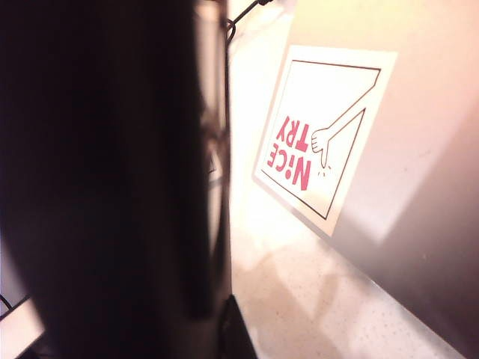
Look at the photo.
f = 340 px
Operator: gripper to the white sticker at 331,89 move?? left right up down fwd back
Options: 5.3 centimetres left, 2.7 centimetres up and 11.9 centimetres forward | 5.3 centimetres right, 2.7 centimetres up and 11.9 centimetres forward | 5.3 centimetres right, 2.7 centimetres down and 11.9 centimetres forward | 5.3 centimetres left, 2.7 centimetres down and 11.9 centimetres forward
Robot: 5.3 centimetres right, 2.7 centimetres up and 11.9 centimetres forward
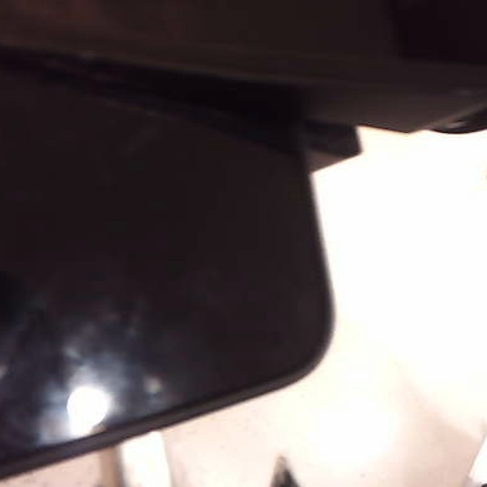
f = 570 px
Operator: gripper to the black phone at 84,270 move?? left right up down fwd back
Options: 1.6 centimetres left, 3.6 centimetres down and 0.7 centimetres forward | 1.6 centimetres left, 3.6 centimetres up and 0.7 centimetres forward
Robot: 1.6 centimetres left, 3.6 centimetres up and 0.7 centimetres forward
